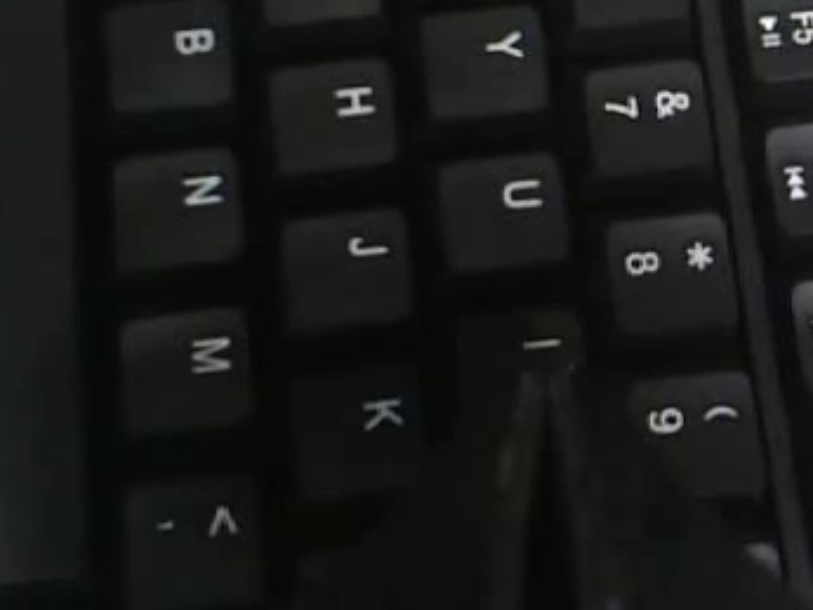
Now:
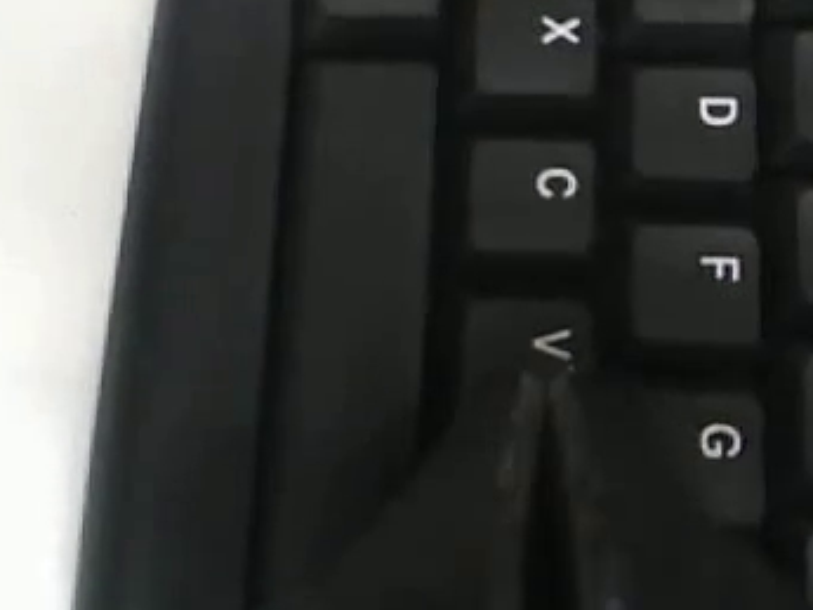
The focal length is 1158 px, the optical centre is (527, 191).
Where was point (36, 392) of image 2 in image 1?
out of view
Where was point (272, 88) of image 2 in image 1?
out of view
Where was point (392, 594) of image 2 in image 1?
on the gripper
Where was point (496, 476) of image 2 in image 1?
on the gripper
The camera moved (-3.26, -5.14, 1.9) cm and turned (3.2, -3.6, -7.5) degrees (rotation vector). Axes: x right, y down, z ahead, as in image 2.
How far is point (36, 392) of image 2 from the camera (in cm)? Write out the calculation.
Match in image 1: out of view, so can't triangulate
Estimated depth ~ 15.0 cm
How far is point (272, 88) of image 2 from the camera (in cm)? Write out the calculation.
Match in image 1: out of view, so can't triangulate
Estimated depth ~ 14.4 cm
